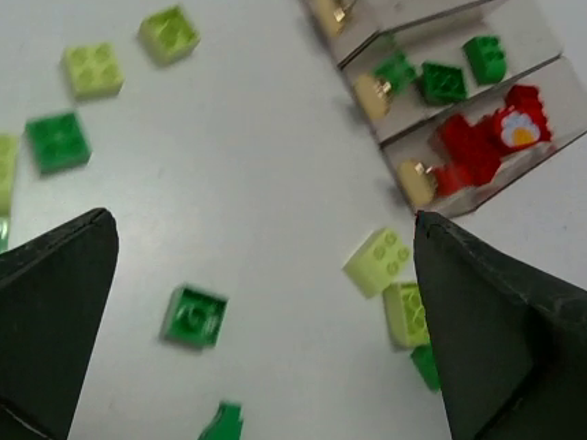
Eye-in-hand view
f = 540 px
Operator: Suppose the green brick at (170,37) is pushed on its right side, camera view. Does it slide toward the green lego at (56,140)?
Robot: yes
Operator: Sweeping your eyes across this photo in one direction, from which side, right or left, should you start so that the green lego at (56,140) is seen before the green brick at (170,37)?
Robot: left
